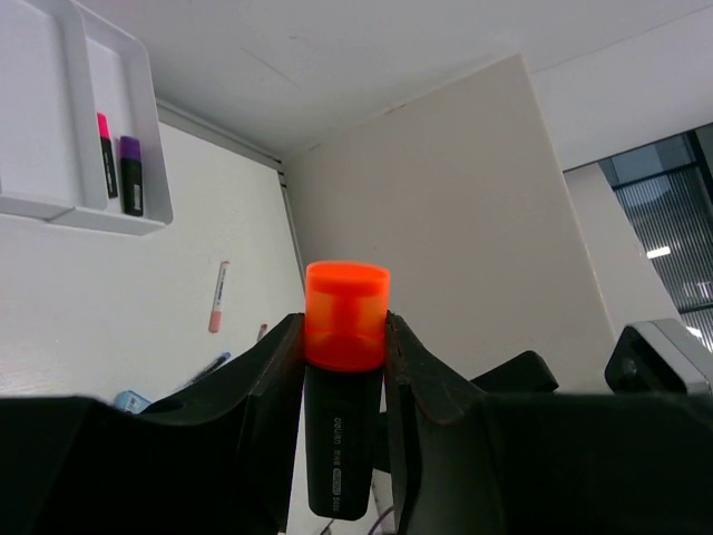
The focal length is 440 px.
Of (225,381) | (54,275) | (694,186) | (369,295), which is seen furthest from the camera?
(694,186)

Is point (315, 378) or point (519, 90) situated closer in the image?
point (315, 378)

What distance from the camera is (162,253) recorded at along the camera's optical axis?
23.10 inches

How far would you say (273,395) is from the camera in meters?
0.09

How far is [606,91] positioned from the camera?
1.10 m

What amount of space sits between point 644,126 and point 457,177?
963mm

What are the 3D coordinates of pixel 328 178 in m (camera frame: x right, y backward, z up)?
(-0.075, -1.008, 0.205)

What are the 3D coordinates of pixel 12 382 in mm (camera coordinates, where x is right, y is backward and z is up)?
(-310, -385, -102)

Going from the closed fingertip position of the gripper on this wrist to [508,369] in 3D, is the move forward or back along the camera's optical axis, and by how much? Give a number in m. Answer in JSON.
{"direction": "forward", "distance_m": 0.079}

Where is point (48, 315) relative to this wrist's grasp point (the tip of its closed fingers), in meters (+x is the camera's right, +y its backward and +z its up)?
(-0.303, -0.279, -0.029)

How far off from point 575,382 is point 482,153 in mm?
477

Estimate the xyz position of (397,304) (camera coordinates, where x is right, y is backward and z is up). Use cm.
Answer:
(7.9, -94.5, -8.0)

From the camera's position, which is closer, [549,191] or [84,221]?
[84,221]

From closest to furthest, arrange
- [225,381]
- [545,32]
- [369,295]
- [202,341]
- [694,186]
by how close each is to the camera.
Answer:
[225,381], [369,295], [202,341], [545,32], [694,186]

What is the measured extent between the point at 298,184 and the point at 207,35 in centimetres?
45.1

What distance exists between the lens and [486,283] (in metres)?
0.88

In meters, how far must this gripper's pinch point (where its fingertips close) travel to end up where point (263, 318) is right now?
0.64

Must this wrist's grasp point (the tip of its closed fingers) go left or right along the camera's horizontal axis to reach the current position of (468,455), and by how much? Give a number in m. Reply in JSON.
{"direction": "right", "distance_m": 0.016}

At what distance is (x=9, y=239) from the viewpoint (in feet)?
1.36

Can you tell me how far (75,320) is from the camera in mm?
452

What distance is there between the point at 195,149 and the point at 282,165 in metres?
0.34

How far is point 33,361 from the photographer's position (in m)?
0.41

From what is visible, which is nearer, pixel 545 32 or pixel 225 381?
pixel 225 381

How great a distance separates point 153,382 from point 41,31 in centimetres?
42.8

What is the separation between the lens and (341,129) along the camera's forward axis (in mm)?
983

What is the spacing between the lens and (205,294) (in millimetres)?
643

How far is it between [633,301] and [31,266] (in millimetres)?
1974
